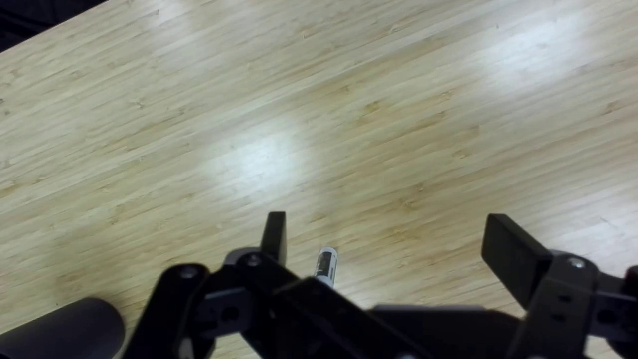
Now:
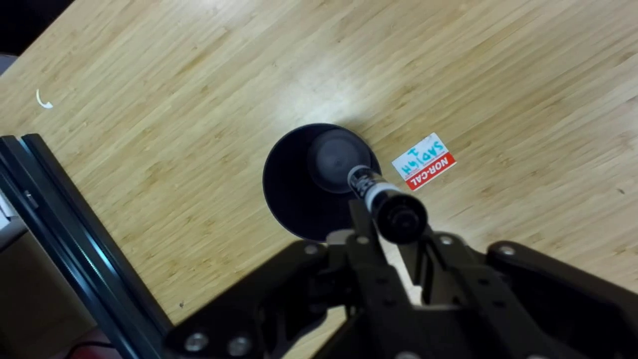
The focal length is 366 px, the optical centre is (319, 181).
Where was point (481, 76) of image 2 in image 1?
hidden
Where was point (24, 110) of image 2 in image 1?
out of view
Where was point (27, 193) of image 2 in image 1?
out of view
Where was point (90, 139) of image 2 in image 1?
out of view
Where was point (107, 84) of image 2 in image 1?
out of view
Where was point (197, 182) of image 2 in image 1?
out of view
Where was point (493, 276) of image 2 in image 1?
on the gripper
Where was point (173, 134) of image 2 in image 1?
out of view
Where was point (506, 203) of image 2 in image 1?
out of view
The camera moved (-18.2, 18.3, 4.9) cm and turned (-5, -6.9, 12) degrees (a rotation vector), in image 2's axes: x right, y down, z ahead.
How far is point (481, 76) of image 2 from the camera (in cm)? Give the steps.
In image 1: hidden, so can't triangulate
Estimated depth ≈ 33.7 cm
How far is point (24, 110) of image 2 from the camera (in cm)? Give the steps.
In image 1: out of view, so can't triangulate
Estimated depth ≈ 42.4 cm
